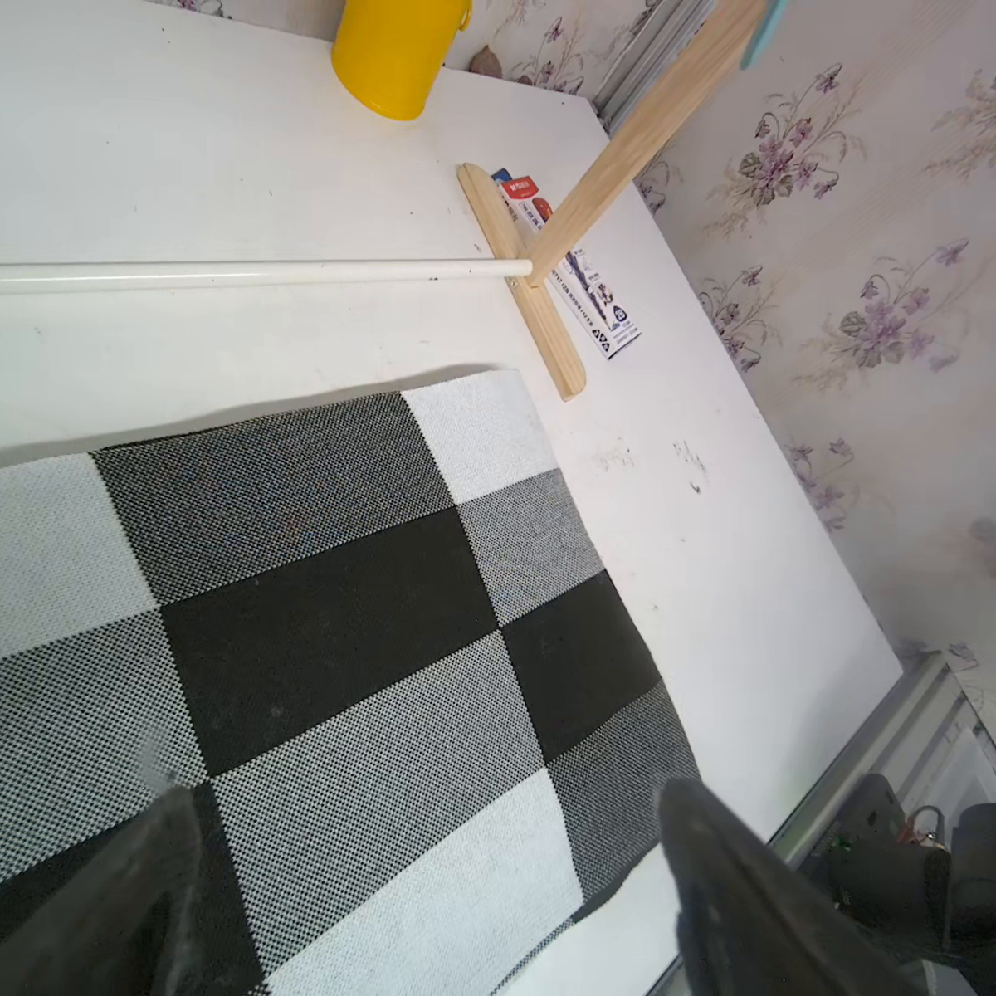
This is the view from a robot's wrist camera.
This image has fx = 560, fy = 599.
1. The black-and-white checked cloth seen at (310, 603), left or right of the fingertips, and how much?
left by 64 mm
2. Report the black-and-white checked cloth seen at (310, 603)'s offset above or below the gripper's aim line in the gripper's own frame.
down by 86 mm
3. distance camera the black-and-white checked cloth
281 mm
